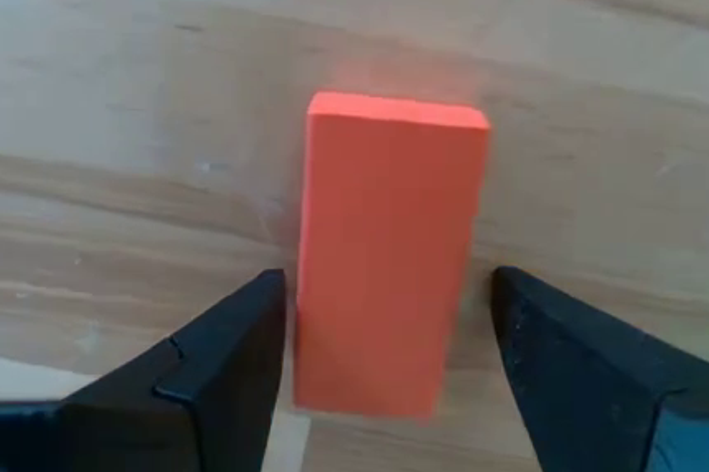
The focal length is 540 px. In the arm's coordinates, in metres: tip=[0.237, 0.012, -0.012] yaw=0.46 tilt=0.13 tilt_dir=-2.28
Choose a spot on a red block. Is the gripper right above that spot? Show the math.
Red block: pixel (385, 250)
Going straight down, the gripper lands at: (396, 289)
Gap right in the image ≈ -0.002 m
Gap up in the image ≈ 0.014 m
Image right, in the arm's axes = (cos(yaw), sin(yaw)) = (cos(0.46), sin(0.46)) = (0.896, 0.444)
Image up, in the arm's axes = (-sin(yaw), cos(yaw)) = (-0.444, 0.896)
Move = gap right * image right + gap up * image up = -0.002 * (0.896, 0.444) + 0.014 * (-0.444, 0.896) = (-0.008, 0.012) m
New position = tip + move = (0.237, 0.012) + (-0.008, 0.012) = (0.229, 0.024) m
Distance to move = sqrt((-0.008)^2 + 0.012^2) = 0.014 m
Lined up (within 0.02 m)? 0.014 < 0.02, so yes
